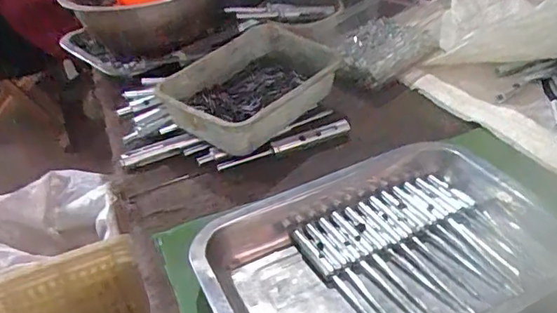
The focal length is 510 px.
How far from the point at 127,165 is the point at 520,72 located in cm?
45.8

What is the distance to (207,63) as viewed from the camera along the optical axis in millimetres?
550

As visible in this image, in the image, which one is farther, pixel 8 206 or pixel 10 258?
pixel 8 206

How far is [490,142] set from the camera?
19.85 inches

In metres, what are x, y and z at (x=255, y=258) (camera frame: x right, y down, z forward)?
(-0.018, 0.082, 0.405)

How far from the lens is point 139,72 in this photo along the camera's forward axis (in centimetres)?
62.1

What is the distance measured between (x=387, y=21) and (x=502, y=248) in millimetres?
409

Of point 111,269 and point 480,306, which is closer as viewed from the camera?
point 480,306

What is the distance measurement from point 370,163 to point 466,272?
120 mm

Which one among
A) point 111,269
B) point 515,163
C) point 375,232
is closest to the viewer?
point 375,232

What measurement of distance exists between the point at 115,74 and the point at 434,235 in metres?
0.45

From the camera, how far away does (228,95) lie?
1.910 ft

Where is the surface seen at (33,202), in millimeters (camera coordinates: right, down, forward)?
(-517, 97, 1069)

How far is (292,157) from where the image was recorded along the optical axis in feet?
1.71

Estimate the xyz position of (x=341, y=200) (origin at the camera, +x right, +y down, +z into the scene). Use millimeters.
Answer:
(55, 39, 447)

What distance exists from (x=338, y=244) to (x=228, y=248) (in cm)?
8.7

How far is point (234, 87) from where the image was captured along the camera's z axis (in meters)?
0.59

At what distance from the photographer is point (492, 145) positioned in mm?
500

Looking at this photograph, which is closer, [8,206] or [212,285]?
[212,285]

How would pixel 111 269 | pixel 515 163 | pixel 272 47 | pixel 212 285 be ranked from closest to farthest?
1. pixel 212 285
2. pixel 515 163
3. pixel 272 47
4. pixel 111 269

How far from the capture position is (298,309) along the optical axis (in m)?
0.37

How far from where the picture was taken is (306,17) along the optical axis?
69.4 centimetres
